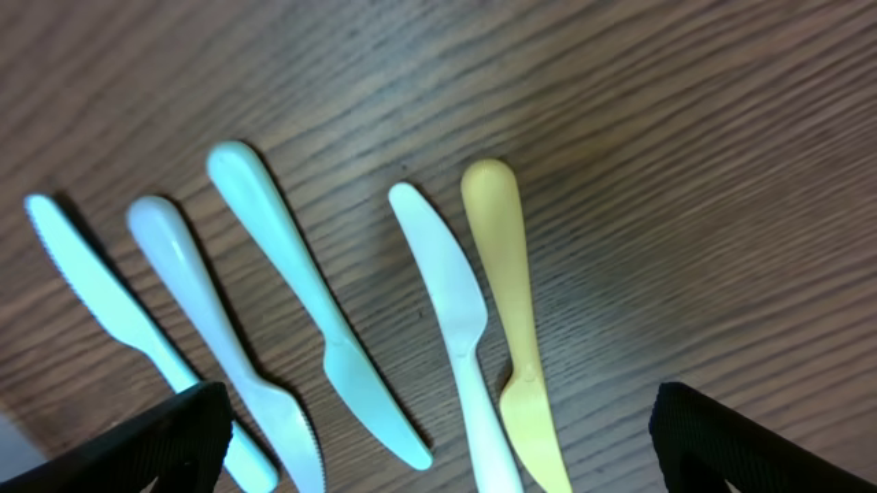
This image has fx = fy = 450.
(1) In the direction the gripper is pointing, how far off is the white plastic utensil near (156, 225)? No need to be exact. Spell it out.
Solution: one hundred one millimetres
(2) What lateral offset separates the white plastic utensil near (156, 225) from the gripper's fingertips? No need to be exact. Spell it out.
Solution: left one hundred eighteen millimetres
